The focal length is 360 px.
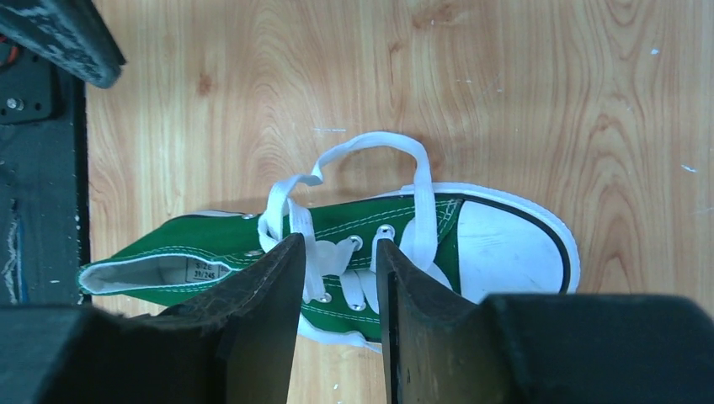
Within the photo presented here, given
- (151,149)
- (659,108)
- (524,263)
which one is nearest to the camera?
(524,263)

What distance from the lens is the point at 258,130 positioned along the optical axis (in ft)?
0.833

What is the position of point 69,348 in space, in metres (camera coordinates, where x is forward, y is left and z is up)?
(0.033, 0.026, -0.014)

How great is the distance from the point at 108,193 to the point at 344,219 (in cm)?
21.8

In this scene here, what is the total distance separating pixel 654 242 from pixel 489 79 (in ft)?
0.412

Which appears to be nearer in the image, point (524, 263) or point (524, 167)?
point (524, 263)

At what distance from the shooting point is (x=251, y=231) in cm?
19.9

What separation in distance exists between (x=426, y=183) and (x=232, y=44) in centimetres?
17.7

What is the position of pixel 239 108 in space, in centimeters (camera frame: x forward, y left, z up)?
(25.8, 8.1, 6.5)

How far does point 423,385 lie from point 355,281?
12.1 cm

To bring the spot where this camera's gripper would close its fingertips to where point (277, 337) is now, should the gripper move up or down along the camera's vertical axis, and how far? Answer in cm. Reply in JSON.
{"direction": "down", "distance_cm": 1.9}

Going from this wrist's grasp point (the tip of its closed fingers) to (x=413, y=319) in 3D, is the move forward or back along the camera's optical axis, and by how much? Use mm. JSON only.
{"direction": "back", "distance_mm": 84}

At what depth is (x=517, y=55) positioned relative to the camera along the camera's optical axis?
0.684 ft

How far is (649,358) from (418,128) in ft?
0.666

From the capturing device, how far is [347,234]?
0.616ft

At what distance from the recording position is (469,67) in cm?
21.6

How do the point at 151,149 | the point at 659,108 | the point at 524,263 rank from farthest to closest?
the point at 151,149 > the point at 659,108 > the point at 524,263

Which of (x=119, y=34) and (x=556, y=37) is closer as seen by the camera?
(x=556, y=37)

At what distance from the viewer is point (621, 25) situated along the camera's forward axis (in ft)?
0.638

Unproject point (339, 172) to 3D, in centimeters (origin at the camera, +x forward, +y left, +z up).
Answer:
(23.8, 0.9, 1.8)

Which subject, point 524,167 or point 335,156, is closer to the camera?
point 524,167

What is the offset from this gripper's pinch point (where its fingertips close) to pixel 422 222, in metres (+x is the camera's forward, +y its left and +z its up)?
(0.027, -0.039, 0.007)

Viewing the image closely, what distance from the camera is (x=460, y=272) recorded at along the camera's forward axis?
0.176 metres

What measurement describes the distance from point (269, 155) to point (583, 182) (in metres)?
0.195

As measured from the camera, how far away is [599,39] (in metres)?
0.197

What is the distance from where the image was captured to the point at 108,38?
0.272ft

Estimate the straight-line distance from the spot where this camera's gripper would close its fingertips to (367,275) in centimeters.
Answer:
3.8
